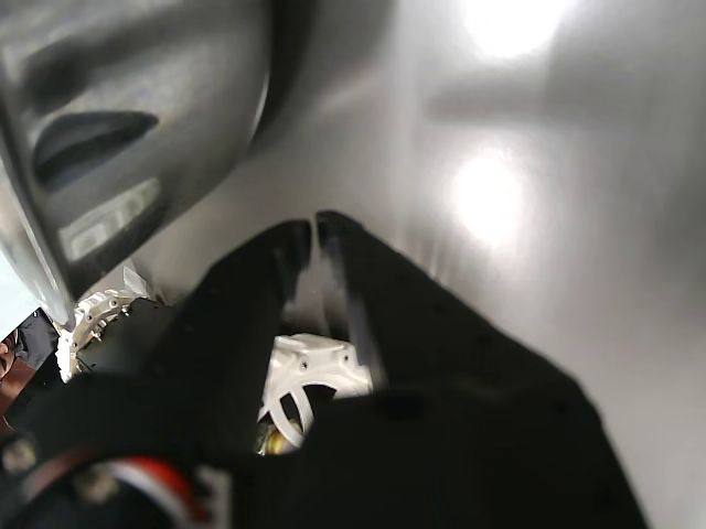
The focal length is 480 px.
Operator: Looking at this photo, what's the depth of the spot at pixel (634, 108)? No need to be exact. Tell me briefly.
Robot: Somewhere near 90 mm.
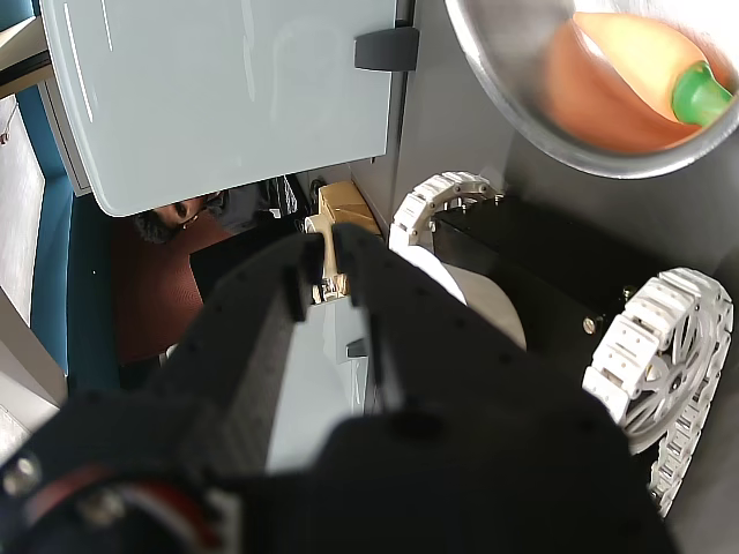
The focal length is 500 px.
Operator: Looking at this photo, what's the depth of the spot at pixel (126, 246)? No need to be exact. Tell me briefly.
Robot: Somewhere near 4438 mm.
